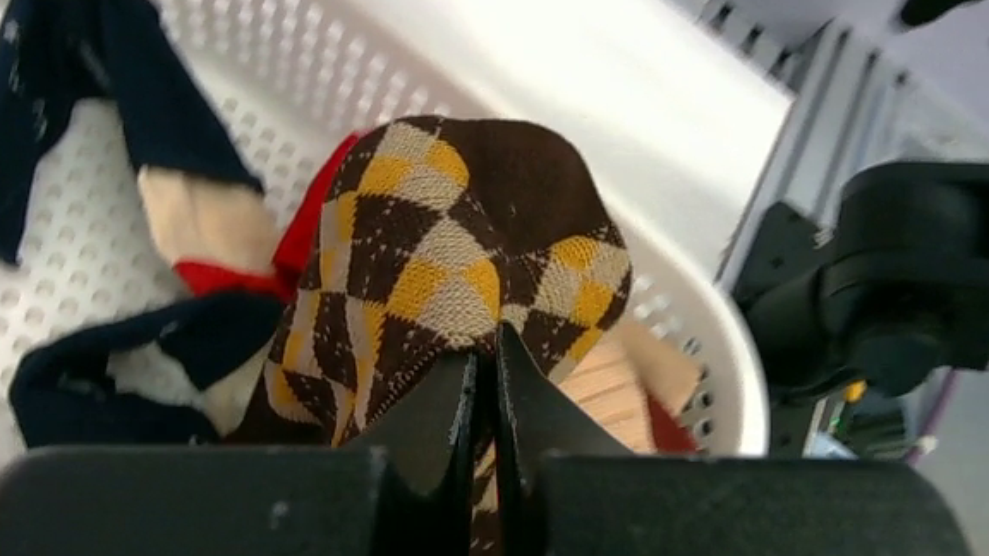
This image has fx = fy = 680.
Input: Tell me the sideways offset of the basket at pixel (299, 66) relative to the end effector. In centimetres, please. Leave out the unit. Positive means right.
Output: -8.7
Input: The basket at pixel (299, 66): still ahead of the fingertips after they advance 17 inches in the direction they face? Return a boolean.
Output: False
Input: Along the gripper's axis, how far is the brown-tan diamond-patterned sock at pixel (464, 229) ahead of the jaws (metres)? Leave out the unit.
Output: 0.012
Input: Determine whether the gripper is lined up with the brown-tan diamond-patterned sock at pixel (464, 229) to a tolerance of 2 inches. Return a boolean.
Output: True
